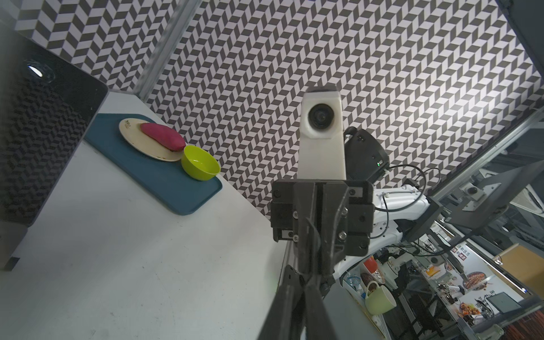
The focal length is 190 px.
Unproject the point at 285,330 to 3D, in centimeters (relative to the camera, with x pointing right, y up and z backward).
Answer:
(0.2, -4.9, -6.4)

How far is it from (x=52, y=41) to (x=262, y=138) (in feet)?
1.84

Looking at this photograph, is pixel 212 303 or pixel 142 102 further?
pixel 142 102

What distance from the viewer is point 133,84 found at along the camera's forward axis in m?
0.66

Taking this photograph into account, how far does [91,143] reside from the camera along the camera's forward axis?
40.5cm

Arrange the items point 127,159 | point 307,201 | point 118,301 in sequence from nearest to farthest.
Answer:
point 307,201
point 118,301
point 127,159

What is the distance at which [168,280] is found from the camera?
0.33m

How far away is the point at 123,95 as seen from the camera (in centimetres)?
62.8

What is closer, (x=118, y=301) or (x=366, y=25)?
(x=118, y=301)

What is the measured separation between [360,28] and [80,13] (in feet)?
2.41

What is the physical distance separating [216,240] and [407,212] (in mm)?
446

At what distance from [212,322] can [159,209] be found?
0.24 metres

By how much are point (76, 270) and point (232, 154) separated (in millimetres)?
551

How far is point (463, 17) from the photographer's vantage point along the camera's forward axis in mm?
565

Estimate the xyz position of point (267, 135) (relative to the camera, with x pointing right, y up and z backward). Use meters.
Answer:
(-0.042, 0.139, -0.734)

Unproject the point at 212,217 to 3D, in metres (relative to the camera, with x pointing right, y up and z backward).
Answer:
(-0.176, -0.110, -0.515)

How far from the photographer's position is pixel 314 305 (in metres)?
0.06

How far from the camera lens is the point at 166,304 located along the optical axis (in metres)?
0.31

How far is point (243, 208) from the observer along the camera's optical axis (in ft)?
2.17

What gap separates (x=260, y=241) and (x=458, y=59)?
32.45 inches

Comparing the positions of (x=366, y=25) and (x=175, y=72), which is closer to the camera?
(x=366, y=25)

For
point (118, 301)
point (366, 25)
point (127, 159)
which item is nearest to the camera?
point (118, 301)

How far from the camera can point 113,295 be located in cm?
26.9
